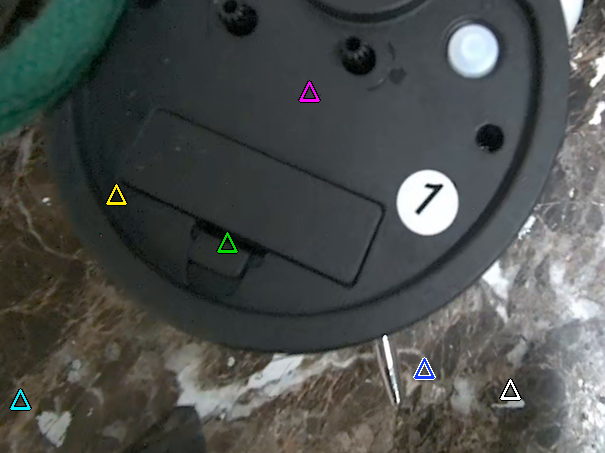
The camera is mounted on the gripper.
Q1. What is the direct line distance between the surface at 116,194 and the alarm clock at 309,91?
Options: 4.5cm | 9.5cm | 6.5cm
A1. 4.5cm

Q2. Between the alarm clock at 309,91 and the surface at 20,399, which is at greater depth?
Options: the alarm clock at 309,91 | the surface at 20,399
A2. the surface at 20,399

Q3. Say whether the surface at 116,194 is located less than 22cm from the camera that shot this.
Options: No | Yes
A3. Yes

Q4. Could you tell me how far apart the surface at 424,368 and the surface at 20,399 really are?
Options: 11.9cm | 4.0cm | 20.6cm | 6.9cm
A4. 11.9cm

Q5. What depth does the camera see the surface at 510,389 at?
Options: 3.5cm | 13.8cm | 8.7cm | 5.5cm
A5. 13.8cm

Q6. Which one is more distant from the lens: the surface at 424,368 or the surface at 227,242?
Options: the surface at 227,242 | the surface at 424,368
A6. the surface at 424,368

